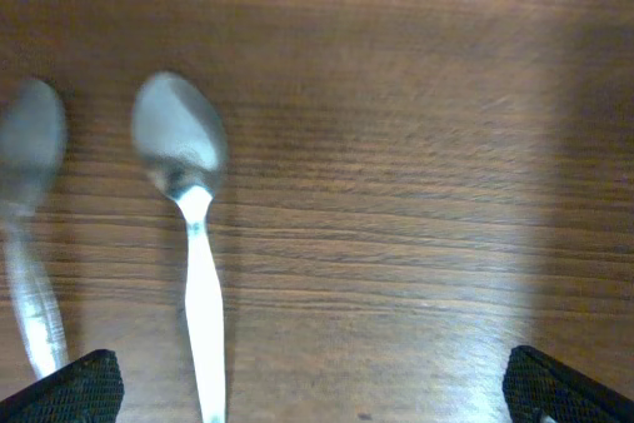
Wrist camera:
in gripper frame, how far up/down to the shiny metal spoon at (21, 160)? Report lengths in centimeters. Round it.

4 cm up.

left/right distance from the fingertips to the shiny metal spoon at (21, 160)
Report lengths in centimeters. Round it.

9 cm left.

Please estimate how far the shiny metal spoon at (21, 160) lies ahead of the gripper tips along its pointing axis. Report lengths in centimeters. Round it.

5 cm.

